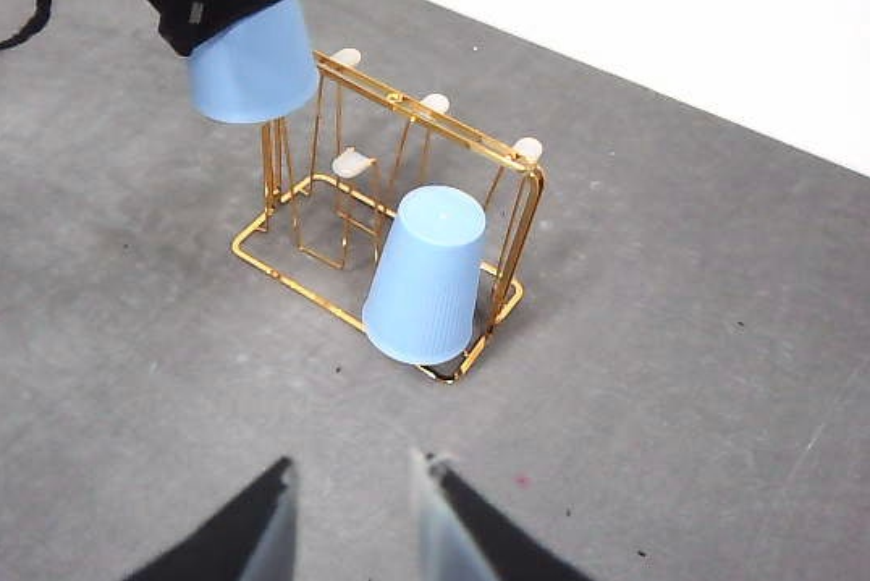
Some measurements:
Point to a rack.
405,109
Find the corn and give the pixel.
I can't spot any corn.
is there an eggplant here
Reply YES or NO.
NO.
